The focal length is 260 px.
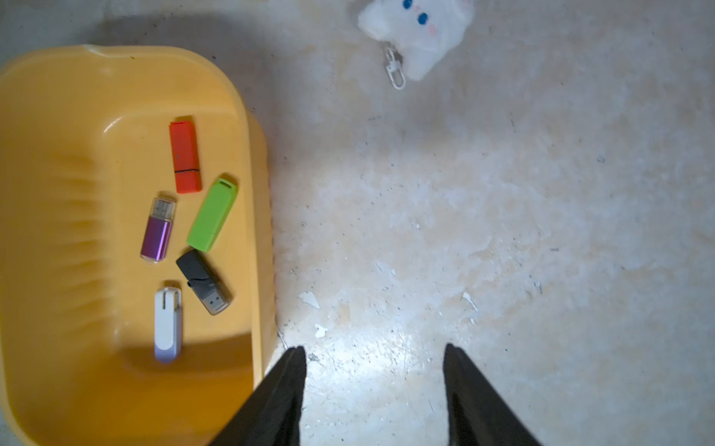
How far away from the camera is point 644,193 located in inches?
9.23

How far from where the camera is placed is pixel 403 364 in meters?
0.242

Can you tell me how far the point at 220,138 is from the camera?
0.738ft

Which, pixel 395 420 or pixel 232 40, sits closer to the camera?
pixel 232 40

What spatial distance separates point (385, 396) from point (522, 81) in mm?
295

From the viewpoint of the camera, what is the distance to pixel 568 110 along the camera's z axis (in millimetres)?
229

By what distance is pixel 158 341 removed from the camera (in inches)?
8.91

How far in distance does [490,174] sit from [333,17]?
0.189m

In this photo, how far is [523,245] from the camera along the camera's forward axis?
236mm

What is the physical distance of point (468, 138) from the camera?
0.754ft

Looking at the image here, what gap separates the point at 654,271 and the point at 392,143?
0.271 m

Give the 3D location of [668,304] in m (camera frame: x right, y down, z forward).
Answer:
(0.293, 0.072, 0.241)

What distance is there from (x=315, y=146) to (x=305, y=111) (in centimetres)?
2.9

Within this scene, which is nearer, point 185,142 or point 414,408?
point 185,142

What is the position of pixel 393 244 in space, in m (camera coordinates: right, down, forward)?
(0.033, 0.018, 0.235)

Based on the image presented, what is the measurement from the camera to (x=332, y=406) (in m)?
0.243

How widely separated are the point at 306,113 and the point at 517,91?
0.189m

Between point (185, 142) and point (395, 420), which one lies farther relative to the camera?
point (395, 420)

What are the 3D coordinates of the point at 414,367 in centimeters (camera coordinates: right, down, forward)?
(5.3, 12.4, 24.2)

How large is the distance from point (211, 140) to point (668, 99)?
41.4 cm

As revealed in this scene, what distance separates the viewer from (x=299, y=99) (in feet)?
0.741
